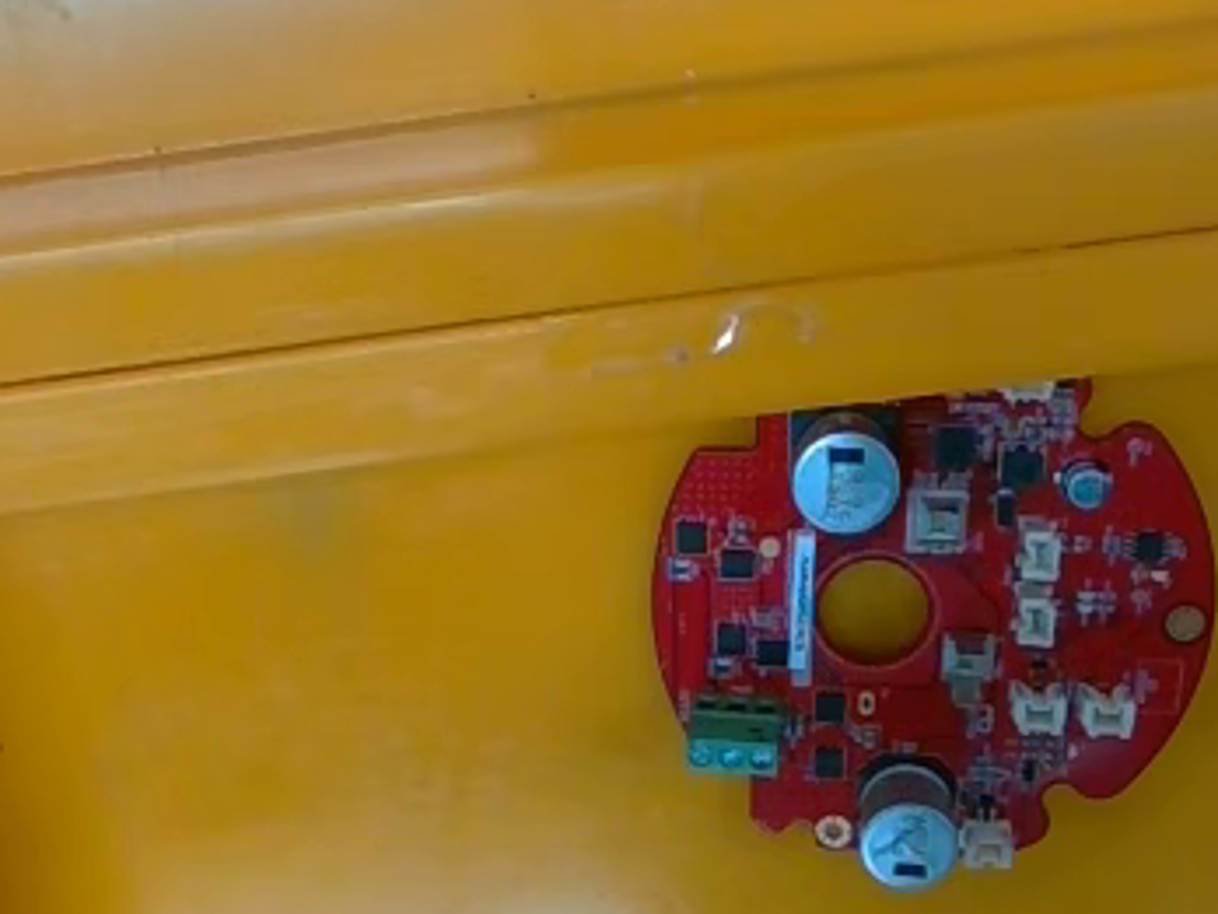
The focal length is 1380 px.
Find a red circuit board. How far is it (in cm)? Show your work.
Location: (1128, 618)
Edge pixels: (660, 657), (1214, 598)
Size in pixels = sqrt((1214 - 660)^2 + (657 - 598)^2) = 557 px
Physical size: about 9.1 cm
Depth = focal length * physical size / size in pixels = 1380 * 9.1 / 557 = 22.5 cm
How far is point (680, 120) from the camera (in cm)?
18.6
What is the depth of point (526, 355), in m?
0.16
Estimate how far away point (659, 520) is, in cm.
23.4
